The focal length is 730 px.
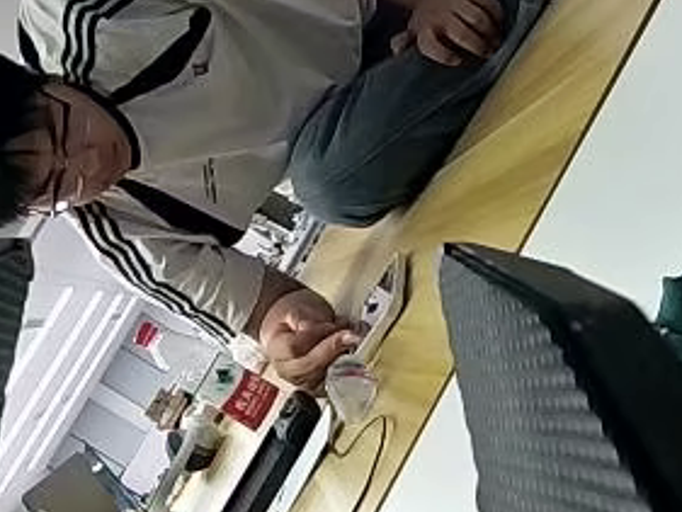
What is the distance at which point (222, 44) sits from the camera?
3.218 feet

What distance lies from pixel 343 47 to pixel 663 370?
3.519 feet

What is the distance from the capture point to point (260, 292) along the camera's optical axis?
1.060 meters

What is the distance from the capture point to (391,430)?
1.704 feet

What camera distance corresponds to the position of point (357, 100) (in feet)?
3.108

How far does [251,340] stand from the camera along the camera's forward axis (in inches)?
41.83

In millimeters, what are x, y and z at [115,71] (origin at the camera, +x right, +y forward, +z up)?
(-301, 942, 247)

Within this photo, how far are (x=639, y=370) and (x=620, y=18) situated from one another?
58.0 centimetres

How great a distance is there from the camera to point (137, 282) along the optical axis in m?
1.024

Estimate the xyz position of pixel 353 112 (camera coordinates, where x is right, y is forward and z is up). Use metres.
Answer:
(0.014, 0.939, 0.184)

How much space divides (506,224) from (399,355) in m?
0.140

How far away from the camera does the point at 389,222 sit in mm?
1069

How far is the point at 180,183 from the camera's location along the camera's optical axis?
1.013 m

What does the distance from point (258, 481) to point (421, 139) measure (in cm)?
45.6

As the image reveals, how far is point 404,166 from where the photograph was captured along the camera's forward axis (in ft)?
3.077

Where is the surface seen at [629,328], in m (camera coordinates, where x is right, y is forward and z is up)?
(0.027, 0.073, -0.007)

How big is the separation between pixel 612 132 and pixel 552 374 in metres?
0.413

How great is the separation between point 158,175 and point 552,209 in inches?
25.89
